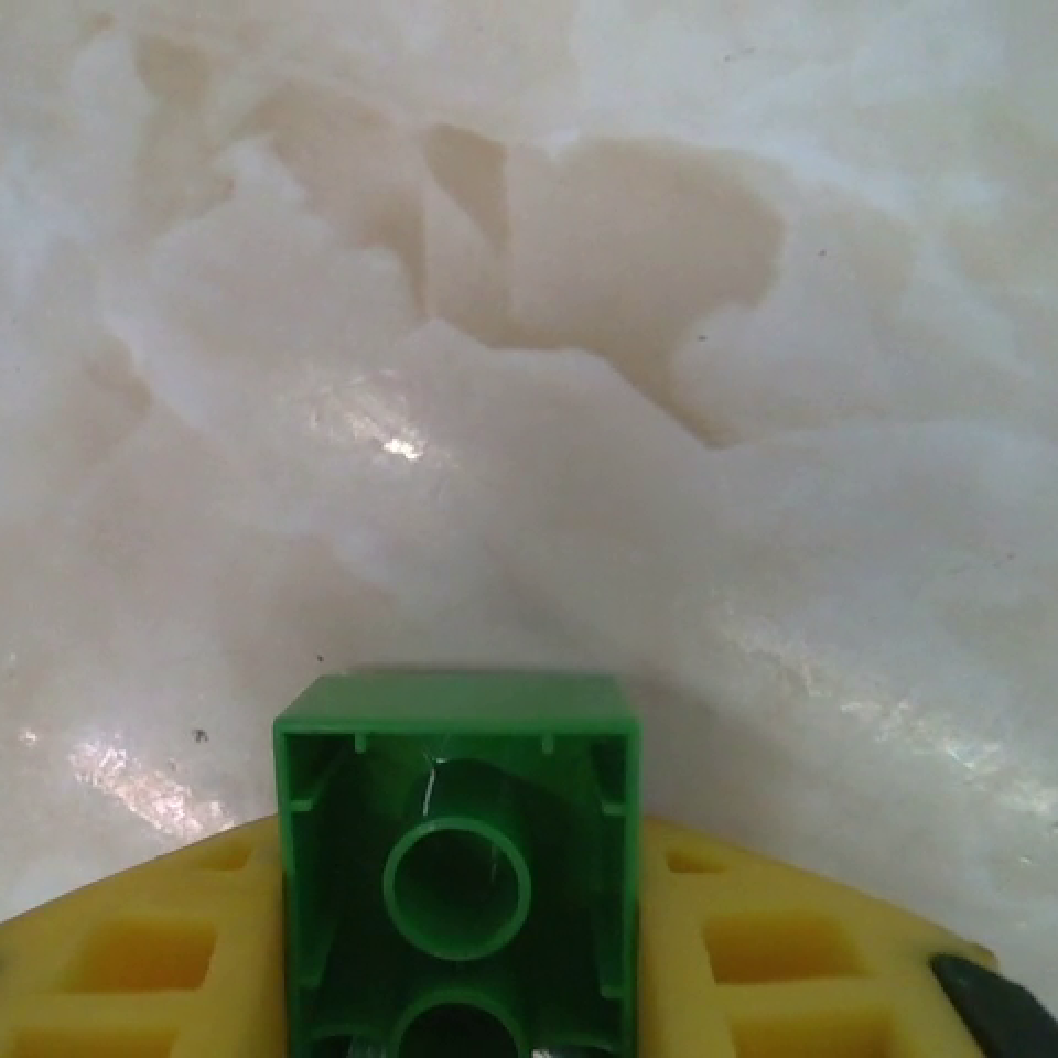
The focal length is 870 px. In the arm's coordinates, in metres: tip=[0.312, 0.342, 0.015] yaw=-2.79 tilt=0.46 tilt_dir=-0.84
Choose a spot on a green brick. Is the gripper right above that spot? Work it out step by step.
Green brick: pixel (455, 785)
Going straight down, the gripper lands at: (438, 865)
Gap right in the image ≈ 0.004 m
Gap up in the image ≈ 0.013 m
Image right, in the arm's axes = (cos(yaw), sin(yaw)) = (cos(-2.79), sin(-2.79)) = (-0.939, -0.344)
Image up, in the arm's axes = (-sin(yaw), cos(yaw)) = (0.344, -0.939)
Move = gap right × image right + gap up × image up = 0.004 × (-0.939, -0.344) + 0.013 × (0.344, -0.939) = (0.001, -0.014) m
Target = tip + move = (0.312, 0.342) + (0.001, -0.014) = (0.313, 0.328) m
Length of the move = √(0.001² + (-0.014)²) = 0.014 m
Lined up (within 0.02 m)? 0.014 < 0.02, so yes
